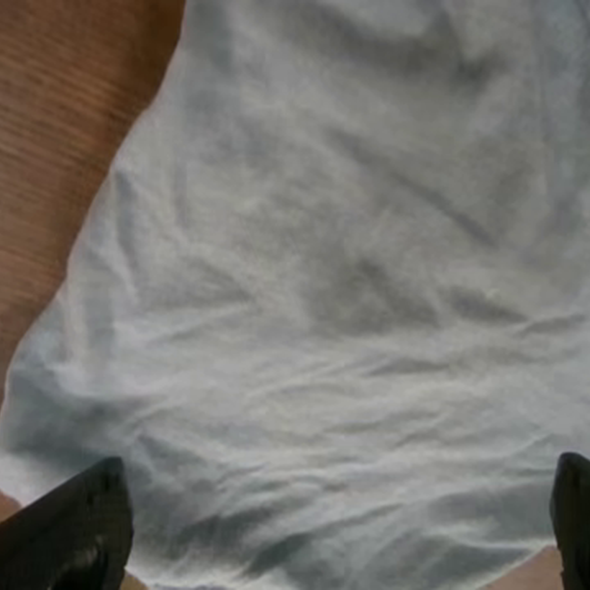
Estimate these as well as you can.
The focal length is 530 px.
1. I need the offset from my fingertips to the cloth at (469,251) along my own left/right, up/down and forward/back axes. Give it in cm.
3.0 to the right, 2.6 up, 4.8 forward
